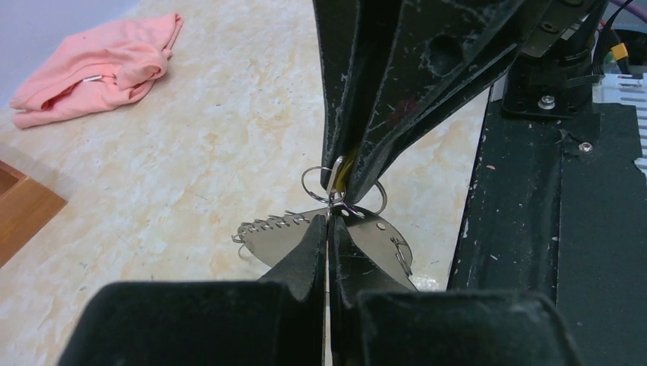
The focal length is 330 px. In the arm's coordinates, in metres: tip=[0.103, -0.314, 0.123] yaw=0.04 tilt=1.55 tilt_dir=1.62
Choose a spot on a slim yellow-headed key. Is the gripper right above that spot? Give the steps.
Slim yellow-headed key: at (345, 169)
Where the gripper would land: (363, 306)
Offset right in the image ≈ 0.014 m (measured parallel to the ground, though from here the point appears left of the landing spot)
Offset up in the image ≈ -0.002 m
Image right, in the arm's axes = (cos(yaw), sin(yaw)) = (cos(0.04), sin(0.04)) = (0.999, 0.040)
Image up, in the arm's axes = (-sin(yaw), cos(yaw)) = (-0.040, 0.999)
Move = offset right × image right + offset up × image up = 0.014 × (0.999, 0.040) + (-0.002) × (-0.040, 0.999) = (0.014, -0.001) m
Target = tip + move = (0.103, -0.314) + (0.014, -0.001) = (0.117, -0.315) m
Length of the move = √(0.014² + (-0.001)²) = 0.014 m
Lined up (within 0.02 m)? 0.014 < 0.02, so yes
